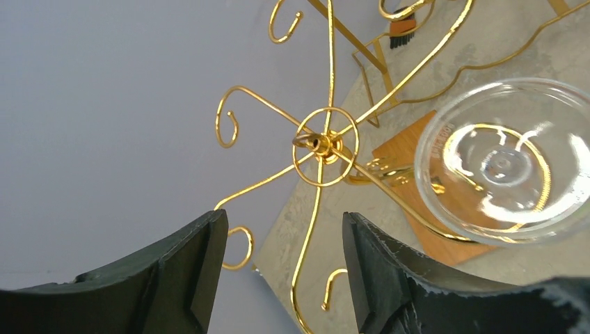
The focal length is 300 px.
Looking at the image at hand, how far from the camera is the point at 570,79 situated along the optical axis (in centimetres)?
38.9

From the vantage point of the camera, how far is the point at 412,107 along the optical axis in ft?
1.744

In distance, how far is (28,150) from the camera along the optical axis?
38.5 centimetres

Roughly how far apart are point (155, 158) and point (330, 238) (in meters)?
0.346

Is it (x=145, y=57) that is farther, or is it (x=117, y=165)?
(x=117, y=165)

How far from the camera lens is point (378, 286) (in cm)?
8.7

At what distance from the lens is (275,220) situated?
27.59 inches

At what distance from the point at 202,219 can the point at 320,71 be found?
0.507 m

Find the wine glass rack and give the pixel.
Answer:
(323, 142)

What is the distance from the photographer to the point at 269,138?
1.935 feet

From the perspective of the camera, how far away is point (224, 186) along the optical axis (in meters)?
0.584

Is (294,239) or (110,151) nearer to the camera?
(110,151)

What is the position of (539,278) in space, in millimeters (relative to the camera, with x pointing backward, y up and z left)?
(-367, -136, -298)

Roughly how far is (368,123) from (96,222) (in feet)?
1.650

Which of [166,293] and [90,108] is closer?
[166,293]

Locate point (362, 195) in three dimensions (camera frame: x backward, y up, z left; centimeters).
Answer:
(-56.0, -5.0, -12.0)

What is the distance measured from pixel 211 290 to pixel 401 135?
1.490ft

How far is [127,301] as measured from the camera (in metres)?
0.062
